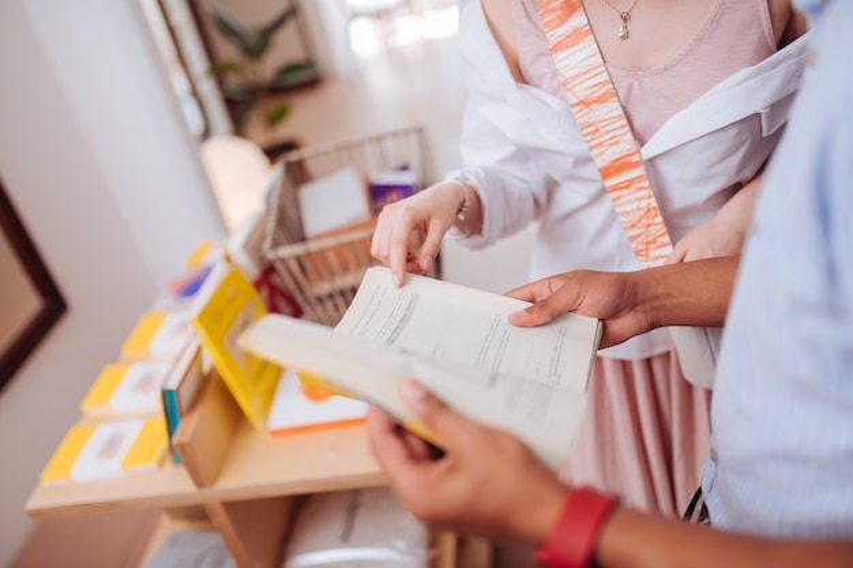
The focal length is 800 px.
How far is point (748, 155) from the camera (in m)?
0.795
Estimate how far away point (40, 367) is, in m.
1.267
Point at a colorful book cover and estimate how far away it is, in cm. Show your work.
Location: (224, 333)
Opposite edges: (215, 266), (260, 428)
Size in pixels = sqrt((260 - 215)^2 + (428 - 266)^2) = 168 px
Physical size: about 21.4 cm
Depth = focal length * physical size / size in pixels = 800 * 21.4 / 168 = 101.9 cm
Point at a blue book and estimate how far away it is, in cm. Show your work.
Location: (183, 388)
Opposite edges: (172, 458), (195, 339)
Size in pixels = sqrt((195 - 172)^2 + (458 - 339)^2) = 121 px
Physical size: about 14.6 cm
Depth = focal length * physical size / size in pixels = 800 * 14.6 / 121 = 96.5 cm
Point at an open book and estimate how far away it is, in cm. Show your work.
Location: (446, 357)
Opposite edges: (252, 324), (585, 382)
Size in pixels = sqrt((585 - 252)^2 + (382 - 324)^2) = 338 px
Physical size: about 26.9 cm
Depth = focal length * physical size / size in pixels = 800 * 26.9 / 338 = 63.7 cm
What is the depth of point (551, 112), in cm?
81.8
